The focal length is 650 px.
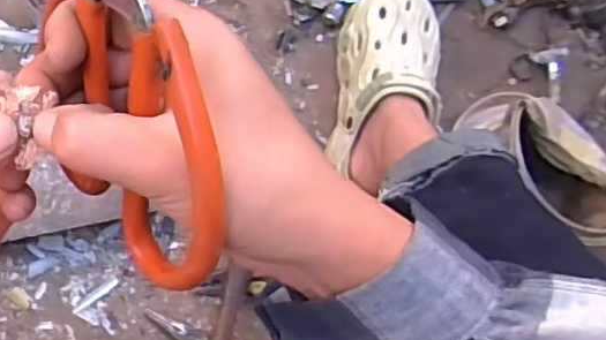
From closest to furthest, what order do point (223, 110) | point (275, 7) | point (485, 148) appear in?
point (223, 110) < point (485, 148) < point (275, 7)

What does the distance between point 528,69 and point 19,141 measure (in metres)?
0.704

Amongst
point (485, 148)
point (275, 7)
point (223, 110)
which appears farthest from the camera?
point (275, 7)

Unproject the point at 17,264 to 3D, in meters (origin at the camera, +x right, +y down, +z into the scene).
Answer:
(-0.319, 0.106, 0.670)

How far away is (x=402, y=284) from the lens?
22.9cm

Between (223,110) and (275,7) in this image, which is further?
(275,7)

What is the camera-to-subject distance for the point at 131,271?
0.707m

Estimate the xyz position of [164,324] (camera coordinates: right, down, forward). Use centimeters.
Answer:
(-15.9, 17.7, 71.6)

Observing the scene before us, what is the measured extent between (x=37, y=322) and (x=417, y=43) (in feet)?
1.677

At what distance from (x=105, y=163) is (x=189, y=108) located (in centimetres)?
3.1

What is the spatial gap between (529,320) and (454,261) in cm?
3.2

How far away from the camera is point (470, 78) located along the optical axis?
0.813m

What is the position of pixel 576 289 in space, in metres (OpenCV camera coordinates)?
(0.090, 0.042, 0.248)

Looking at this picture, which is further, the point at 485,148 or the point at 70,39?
the point at 485,148

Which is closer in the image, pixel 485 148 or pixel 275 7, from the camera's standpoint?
pixel 485 148

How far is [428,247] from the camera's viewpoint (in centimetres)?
23.4

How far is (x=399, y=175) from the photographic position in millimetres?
576

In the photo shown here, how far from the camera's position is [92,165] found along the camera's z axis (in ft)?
0.624

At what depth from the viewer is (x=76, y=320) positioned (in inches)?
27.09

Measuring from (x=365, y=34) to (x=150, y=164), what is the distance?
22.18 inches

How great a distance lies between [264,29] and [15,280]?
402 mm

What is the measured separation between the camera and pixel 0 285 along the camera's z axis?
0.667m

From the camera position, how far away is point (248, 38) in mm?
751
